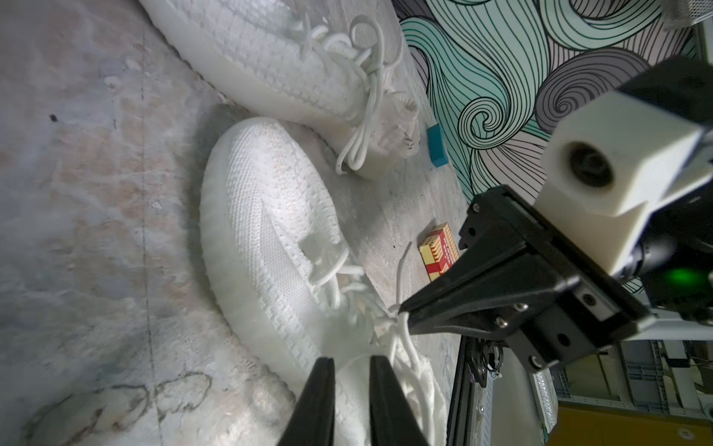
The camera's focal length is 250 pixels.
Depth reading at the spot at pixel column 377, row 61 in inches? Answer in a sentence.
The distance from the camera to the spot at pixel column 377, row 61 is 8 inches.
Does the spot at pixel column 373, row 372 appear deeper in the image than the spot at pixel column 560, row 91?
no
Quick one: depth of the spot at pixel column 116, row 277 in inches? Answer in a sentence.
From the lens, the spot at pixel column 116, row 277 is about 4 inches away.
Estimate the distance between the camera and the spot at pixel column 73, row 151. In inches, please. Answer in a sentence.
The distance from the camera to the spot at pixel column 73, row 151 is 4 inches.
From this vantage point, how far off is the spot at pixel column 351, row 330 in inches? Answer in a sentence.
Seen from the camera, the spot at pixel column 351, row 330 lies at a depth of 6 inches.
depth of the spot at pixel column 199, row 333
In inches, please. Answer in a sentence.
The picture puts the spot at pixel column 199, row 333 at a depth of 5 inches.
